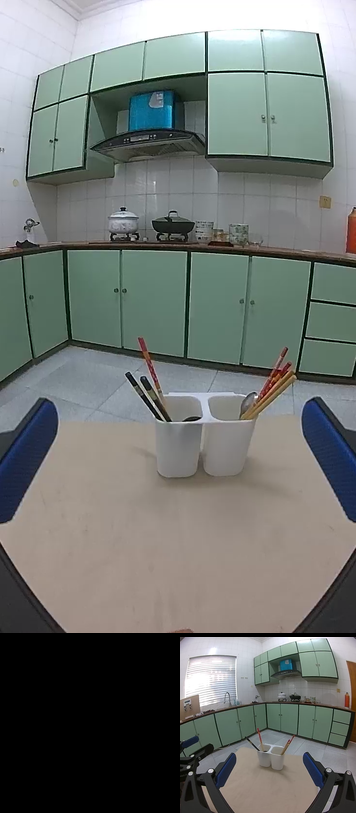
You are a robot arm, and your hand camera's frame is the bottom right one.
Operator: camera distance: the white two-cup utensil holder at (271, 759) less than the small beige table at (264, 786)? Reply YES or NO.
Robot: NO.
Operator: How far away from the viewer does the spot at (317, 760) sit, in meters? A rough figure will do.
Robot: Around 1.03 meters.
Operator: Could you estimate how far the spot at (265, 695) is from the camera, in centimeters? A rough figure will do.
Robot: Around 288 centimeters.
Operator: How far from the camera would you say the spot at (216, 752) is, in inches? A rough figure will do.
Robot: About 54 inches.
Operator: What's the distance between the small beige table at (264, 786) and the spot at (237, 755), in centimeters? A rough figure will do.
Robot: About 33 centimeters apart.
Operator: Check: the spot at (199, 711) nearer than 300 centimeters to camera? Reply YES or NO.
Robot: YES.
